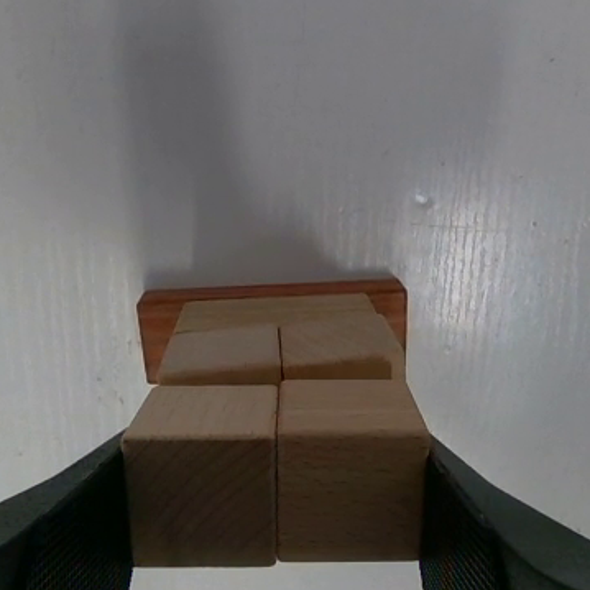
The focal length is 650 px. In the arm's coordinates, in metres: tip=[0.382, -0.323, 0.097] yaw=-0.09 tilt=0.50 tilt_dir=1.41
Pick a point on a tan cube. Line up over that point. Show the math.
Tan cube: pixel (352, 436)
Where the gripper would land: (279, 442)
Gap right in the picture ≈ 0.015 m
Gap up in the picture ≈ 0.011 m
Picture right, in the arm's axes = (cos(yaw), sin(yaw)) = (cos(-0.09), sin(-0.09)) = (0.996, -0.090)
Picture up, in the arm's axes = (-sin(yaw), cos(yaw)) = (0.090, 0.996)
Move = gap right * picture right + gap up * picture up = 0.015 * (0.996, -0.090) + 0.011 * (0.090, 0.996) = (0.016, 0.010) m
Goal = tip + move = (0.382, -0.323) + (0.016, 0.010) = (0.398, -0.313) m
Distance to move = sqrt(0.016^2 + 0.010^2) = 0.019 m
Lined up before moving (within 0.02 m)? 0.019 < 0.02, so yes
